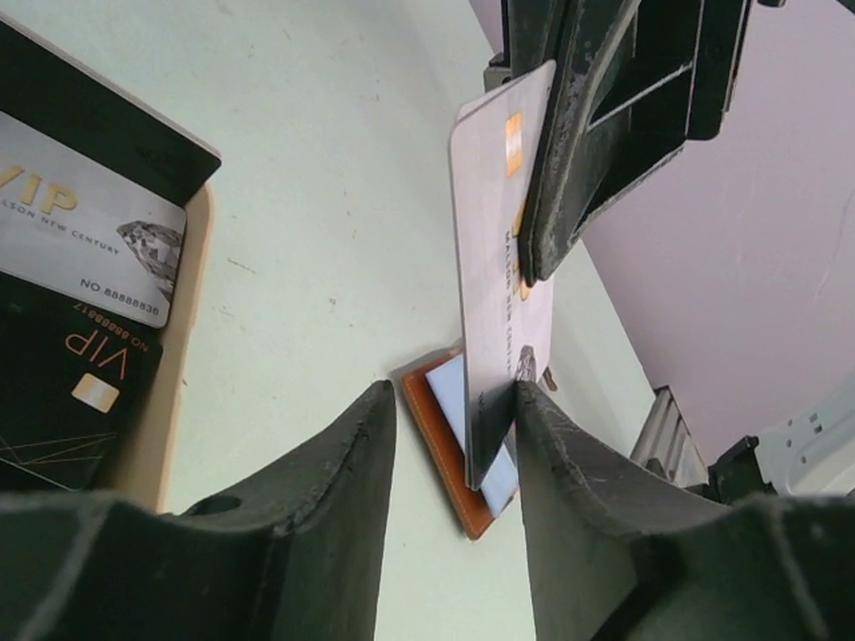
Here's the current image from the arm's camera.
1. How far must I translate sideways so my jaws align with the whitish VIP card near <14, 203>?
Left by 13.1 cm
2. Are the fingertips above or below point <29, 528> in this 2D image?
Above
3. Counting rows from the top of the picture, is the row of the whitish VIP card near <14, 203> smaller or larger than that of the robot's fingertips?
Smaller
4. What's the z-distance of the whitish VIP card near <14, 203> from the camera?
17.0 cm
